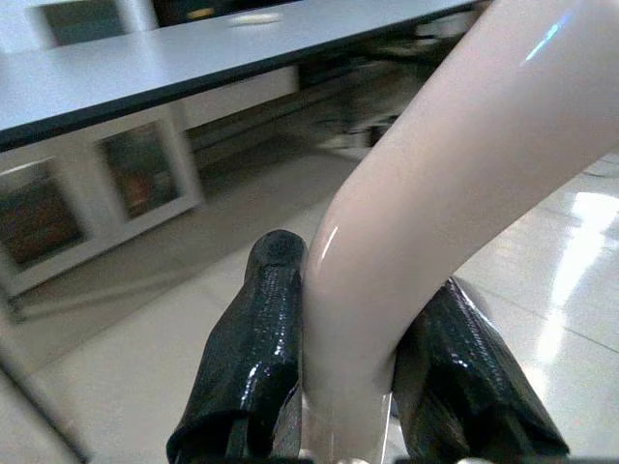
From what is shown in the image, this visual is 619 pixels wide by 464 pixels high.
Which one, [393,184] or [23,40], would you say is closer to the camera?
[393,184]

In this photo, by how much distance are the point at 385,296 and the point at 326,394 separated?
2.7cm

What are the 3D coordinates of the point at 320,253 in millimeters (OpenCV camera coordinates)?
(2, 4, 67)

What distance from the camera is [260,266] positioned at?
0.245ft

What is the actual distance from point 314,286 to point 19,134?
586 mm

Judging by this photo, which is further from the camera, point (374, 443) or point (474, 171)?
point (374, 443)

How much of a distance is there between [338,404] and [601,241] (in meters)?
1.305

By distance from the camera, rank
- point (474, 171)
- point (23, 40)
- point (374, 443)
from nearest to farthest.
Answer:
point (474, 171)
point (374, 443)
point (23, 40)

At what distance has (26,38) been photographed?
934mm

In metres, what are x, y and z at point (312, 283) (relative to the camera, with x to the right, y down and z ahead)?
(0.001, 0.010, 0.068)

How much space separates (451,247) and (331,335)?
0.083ft

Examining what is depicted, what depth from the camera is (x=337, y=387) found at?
73mm

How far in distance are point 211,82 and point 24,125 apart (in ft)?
0.887

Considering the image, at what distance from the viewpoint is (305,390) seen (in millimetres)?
77

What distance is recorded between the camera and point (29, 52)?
2.922 ft

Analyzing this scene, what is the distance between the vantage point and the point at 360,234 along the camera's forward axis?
2.37 inches

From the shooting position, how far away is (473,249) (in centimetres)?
6.1

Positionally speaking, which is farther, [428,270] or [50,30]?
[50,30]

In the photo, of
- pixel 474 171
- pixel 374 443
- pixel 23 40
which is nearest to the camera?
pixel 474 171

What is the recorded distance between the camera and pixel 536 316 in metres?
0.914

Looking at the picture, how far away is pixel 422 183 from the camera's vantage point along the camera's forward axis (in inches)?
2.18

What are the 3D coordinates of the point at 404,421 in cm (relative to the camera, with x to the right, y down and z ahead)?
(1.6, 3.2, 6.4)
